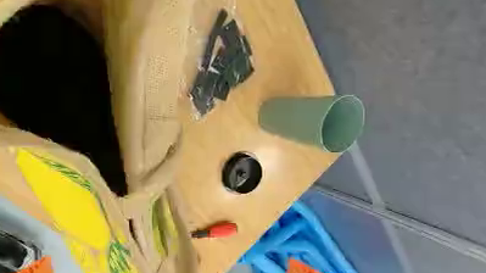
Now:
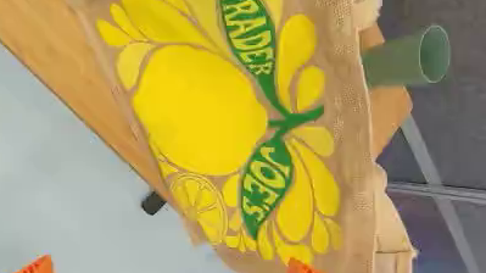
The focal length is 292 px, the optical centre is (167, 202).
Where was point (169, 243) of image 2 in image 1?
hidden
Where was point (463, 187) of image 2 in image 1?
[403, 214]
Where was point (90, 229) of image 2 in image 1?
hidden
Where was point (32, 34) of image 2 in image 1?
out of view
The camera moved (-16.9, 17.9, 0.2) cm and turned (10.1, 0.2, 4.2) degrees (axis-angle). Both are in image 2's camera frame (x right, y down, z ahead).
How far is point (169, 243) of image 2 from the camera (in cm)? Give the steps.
Same point in image 1: hidden, so can't triangulate
Estimated depth ≈ 127.3 cm
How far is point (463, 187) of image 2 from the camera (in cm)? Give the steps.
Same point in image 1: (403, 214)
Lens distortion: too large to triangulate
Estimated depth ≈ 83.7 cm
